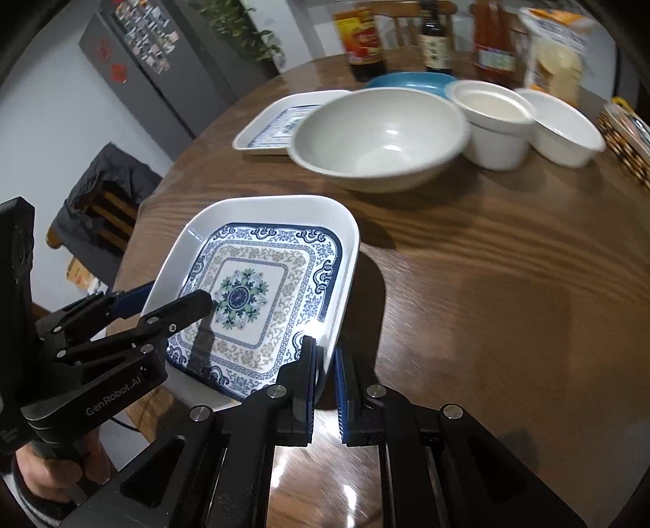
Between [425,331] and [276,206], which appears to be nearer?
[425,331]

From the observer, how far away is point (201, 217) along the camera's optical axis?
0.618ft

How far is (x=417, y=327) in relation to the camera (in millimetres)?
147

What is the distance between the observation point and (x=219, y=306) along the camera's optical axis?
16.1 cm

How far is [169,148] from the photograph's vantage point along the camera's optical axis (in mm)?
1375

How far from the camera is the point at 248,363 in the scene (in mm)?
139

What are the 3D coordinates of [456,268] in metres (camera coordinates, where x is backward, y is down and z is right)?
(-0.155, -0.007, 0.092)

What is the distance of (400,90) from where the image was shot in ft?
0.59

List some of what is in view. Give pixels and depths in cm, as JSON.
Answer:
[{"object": "large white bowl", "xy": [382, 137], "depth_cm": 21.2}]

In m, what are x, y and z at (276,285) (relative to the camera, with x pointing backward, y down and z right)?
(-0.156, 0.005, -0.029)

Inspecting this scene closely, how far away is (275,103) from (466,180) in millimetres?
314

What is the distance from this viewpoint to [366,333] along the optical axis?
156mm

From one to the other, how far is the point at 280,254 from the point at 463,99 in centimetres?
21.9

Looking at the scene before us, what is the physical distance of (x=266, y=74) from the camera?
41.48 inches

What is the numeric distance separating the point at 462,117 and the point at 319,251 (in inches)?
5.93

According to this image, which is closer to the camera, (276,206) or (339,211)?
(339,211)

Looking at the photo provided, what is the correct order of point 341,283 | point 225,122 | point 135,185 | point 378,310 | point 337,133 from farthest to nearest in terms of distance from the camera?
point 135,185 → point 225,122 → point 337,133 → point 378,310 → point 341,283

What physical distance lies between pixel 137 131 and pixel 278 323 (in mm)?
1967
